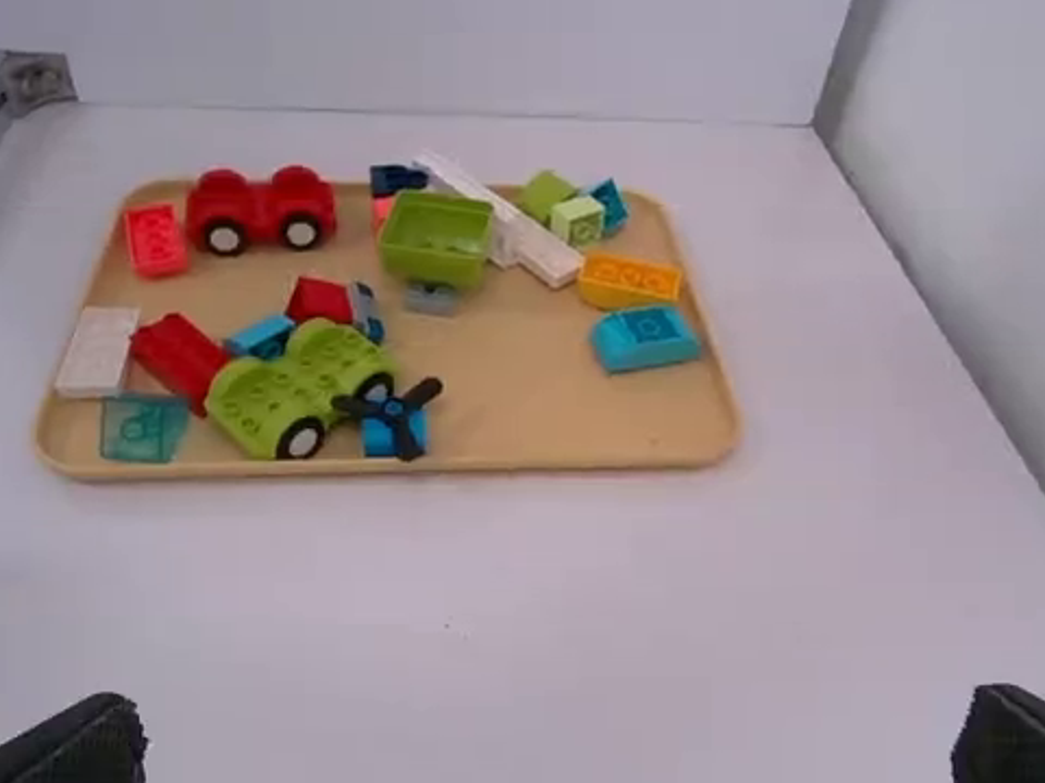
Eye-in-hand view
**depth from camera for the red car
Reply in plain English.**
I'd say 559 mm.

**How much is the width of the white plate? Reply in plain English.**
The white plate: about 35 mm.

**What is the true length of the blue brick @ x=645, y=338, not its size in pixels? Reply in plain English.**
62 mm or so.

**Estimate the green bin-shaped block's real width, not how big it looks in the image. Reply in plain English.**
About 70 mm, judging by the image.

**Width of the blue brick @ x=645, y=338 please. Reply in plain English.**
That'd be about 41 mm.

